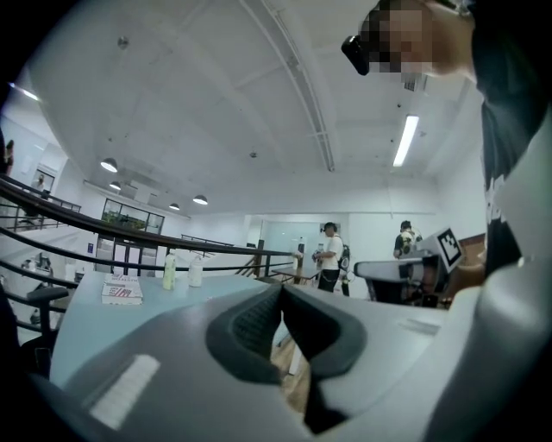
depth of point (x=357, y=232): 10.5 feet.
depth diff point (x=231, y=223) - point (x=353, y=287): 7.8 feet.
point (x=201, y=249) distance from lens: 3.3 feet.
Euclidean distance point (x=231, y=223) to point (x=353, y=287): 16.0 feet.
